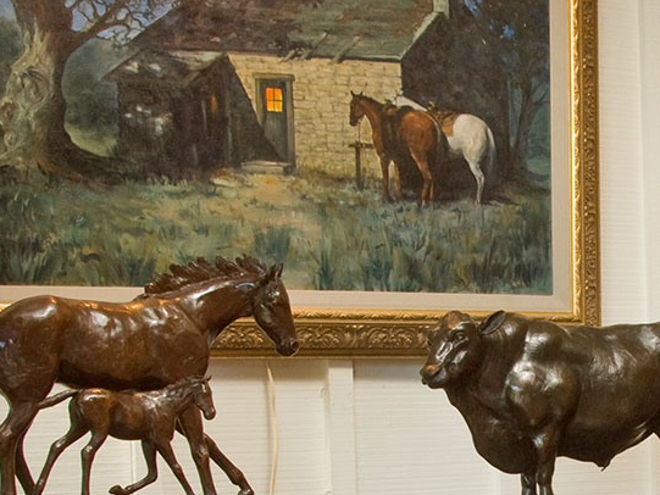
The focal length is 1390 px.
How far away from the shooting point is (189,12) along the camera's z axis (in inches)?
112

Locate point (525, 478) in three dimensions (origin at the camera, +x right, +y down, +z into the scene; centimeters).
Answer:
(35, 41, 249)

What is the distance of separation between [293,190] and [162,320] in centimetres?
78

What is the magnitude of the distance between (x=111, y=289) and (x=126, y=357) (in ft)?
1.98

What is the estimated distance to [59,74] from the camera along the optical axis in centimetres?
270

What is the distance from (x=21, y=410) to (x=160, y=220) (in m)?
0.75

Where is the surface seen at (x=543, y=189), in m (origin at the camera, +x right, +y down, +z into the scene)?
(0.49, -0.13, 3.19)

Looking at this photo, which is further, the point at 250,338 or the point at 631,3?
the point at 631,3

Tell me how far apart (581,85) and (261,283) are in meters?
1.25

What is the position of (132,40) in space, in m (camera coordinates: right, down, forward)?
(-0.40, -0.41, 2.78)

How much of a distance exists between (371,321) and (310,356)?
15 cm

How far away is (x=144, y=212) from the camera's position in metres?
2.76

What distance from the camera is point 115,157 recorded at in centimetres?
274

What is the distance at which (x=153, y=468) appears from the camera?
2.20 m

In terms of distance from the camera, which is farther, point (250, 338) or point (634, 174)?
point (634, 174)

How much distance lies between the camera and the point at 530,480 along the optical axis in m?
2.49

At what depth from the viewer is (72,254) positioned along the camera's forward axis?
8.83ft

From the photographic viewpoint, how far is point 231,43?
2.88 metres

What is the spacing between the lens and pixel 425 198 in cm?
304

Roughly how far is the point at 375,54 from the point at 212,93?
399mm
